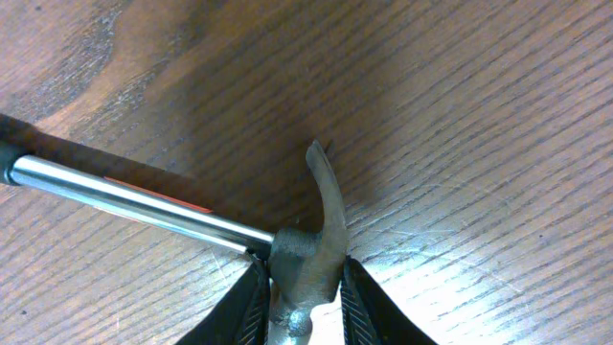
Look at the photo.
Question: From the camera's point of view, is the spot at 130,252 more than 20 centimeters away? Answer yes or no.
Answer: no

Question: Looking at this photo, what's the depth of the spot at 384,224 (cm)? A rough figure will do.
Answer: 10

Question: distance camera the spot at 556,252
(Unit: cm) A rough figure will do.
Answer: 10

